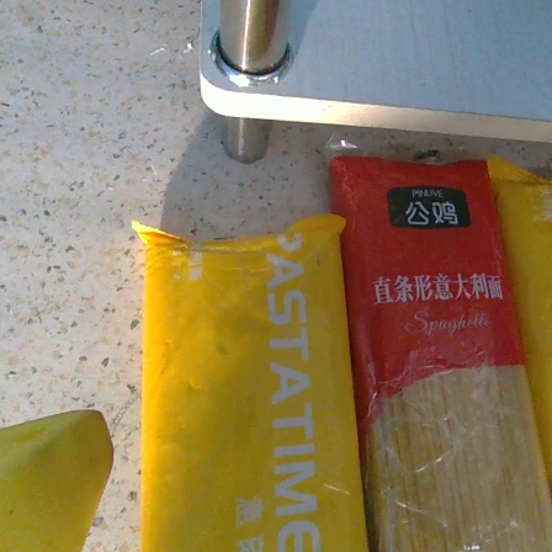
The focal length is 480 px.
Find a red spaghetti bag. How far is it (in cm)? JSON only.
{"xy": [455, 481], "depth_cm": 18.8}
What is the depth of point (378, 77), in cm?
19.6
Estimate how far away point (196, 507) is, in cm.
16.7
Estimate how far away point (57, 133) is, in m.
0.222
